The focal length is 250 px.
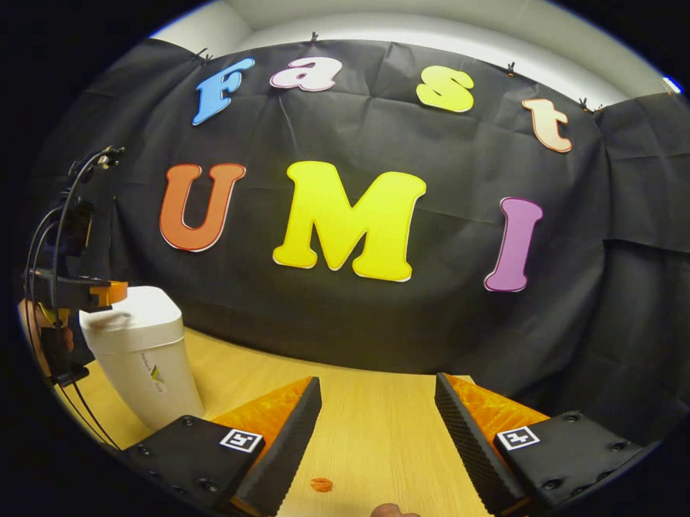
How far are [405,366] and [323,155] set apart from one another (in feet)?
2.327

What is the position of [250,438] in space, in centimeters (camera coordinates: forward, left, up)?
(6.5, 4.0, -7.5)

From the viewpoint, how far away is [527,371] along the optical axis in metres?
0.604

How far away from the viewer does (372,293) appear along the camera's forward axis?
59.3cm

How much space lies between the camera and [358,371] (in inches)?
25.93

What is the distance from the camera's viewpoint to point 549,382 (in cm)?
59.8

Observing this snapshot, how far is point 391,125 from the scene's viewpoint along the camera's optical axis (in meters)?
0.587

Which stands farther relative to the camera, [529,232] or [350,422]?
[529,232]

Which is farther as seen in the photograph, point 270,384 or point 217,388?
point 270,384

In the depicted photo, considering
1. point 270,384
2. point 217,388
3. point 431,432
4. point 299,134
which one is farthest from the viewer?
point 299,134

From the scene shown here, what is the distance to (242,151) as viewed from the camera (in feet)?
2.038

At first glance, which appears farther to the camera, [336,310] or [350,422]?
[336,310]

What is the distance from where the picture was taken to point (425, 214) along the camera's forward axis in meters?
0.573

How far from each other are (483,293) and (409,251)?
0.252 m

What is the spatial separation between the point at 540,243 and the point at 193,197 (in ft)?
3.506

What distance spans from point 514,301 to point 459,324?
0.193 meters

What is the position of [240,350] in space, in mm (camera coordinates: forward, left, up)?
(678, 335, -315)

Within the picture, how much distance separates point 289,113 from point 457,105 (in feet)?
1.683

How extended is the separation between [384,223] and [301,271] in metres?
0.240

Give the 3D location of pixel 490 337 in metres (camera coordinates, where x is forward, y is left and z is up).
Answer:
(0.605, -0.425, -0.264)

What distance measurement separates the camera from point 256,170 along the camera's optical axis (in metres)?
0.618

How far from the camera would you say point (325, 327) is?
2.076ft

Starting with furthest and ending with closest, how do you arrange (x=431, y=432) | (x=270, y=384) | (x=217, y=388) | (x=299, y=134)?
(x=299, y=134)
(x=270, y=384)
(x=217, y=388)
(x=431, y=432)
